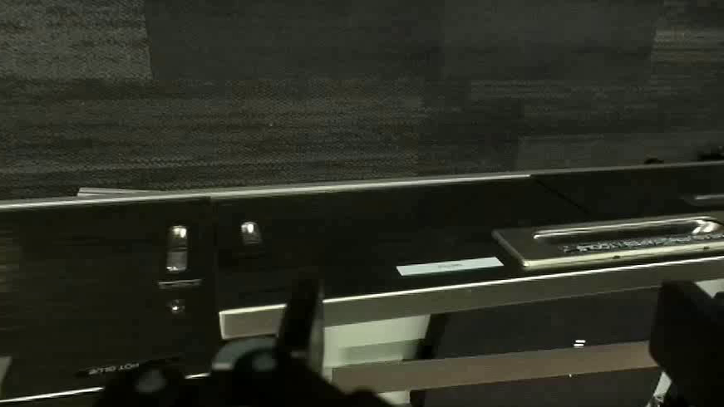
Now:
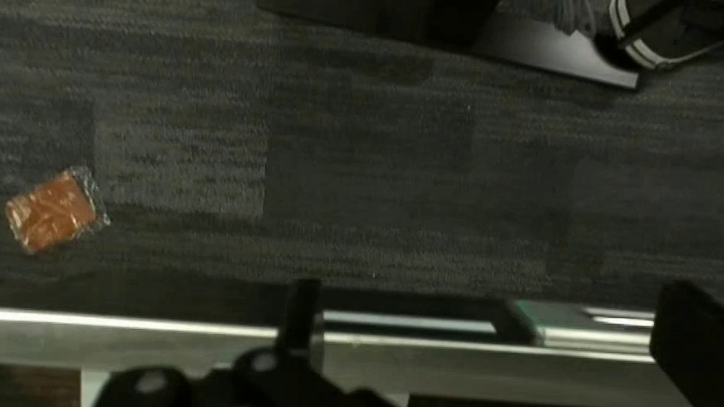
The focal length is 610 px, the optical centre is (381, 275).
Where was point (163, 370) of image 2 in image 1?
on the gripper
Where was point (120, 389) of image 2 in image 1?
on the gripper
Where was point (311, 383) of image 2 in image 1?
on the gripper
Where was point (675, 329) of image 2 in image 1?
on the gripper
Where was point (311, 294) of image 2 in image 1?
on the gripper
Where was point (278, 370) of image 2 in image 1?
on the gripper
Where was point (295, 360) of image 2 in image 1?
on the gripper
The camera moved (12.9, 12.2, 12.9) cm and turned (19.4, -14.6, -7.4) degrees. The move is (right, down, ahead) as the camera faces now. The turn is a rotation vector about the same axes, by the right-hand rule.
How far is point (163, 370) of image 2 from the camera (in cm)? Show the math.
In image 1: it moves with the camera, so can't triangulate
Estimated depth ~ 10.7 cm
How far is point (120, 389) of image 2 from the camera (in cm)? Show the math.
In image 1: it moves with the camera, so can't triangulate
Estimated depth ~ 10.4 cm
